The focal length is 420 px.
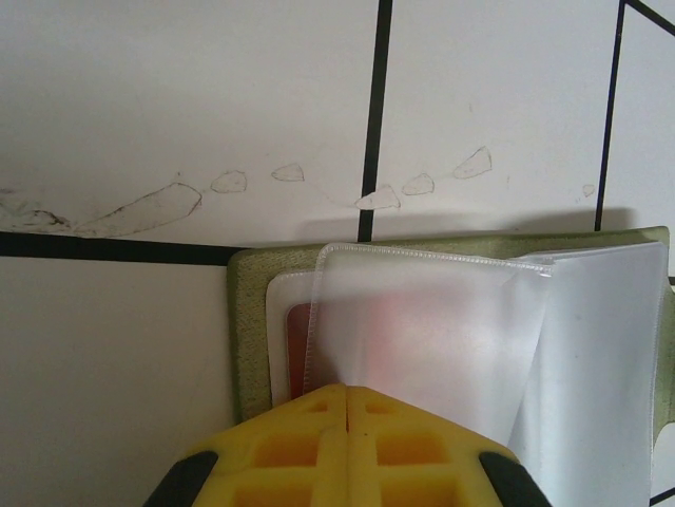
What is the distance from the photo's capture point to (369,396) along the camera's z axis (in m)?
0.084

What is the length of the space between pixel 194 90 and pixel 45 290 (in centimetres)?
4.4

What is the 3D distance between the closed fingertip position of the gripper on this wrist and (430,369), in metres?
0.029

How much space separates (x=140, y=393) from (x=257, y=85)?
0.065 meters

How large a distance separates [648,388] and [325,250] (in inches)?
6.28

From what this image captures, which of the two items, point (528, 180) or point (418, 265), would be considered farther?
point (528, 180)

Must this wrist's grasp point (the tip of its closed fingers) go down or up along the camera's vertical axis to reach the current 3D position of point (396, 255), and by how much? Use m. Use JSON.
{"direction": "up", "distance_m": 0.034}

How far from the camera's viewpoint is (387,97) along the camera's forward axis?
0.330 feet

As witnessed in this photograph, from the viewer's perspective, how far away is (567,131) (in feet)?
0.448

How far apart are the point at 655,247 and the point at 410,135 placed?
0.384ft

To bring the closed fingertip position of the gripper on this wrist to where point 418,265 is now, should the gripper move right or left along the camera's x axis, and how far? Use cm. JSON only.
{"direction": "right", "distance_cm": 1.9}

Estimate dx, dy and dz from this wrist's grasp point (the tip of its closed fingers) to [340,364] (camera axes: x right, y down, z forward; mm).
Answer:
(0, -9, 2)

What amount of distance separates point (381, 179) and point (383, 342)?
40 mm

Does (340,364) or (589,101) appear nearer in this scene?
(340,364)

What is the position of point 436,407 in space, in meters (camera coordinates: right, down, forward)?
(0.027, 0.041, 0.112)

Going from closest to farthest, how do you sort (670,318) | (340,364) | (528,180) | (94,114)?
(94,114), (340,364), (528,180), (670,318)

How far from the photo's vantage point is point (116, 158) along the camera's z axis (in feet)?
0.241

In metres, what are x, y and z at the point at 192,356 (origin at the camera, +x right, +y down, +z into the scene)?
(-0.028, 0.020, 0.083)

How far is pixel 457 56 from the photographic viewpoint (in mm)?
111

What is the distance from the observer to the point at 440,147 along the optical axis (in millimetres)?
110

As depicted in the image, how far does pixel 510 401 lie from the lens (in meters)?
0.126

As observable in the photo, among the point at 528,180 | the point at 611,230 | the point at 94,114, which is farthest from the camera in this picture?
the point at 611,230

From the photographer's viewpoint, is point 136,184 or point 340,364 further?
point 340,364

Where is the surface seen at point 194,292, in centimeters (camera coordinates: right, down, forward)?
(-2.8, 0.7, 8.2)

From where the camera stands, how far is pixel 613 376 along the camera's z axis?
15.2cm

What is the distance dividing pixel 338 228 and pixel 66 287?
0.055 meters

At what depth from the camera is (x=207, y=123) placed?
3.18 inches
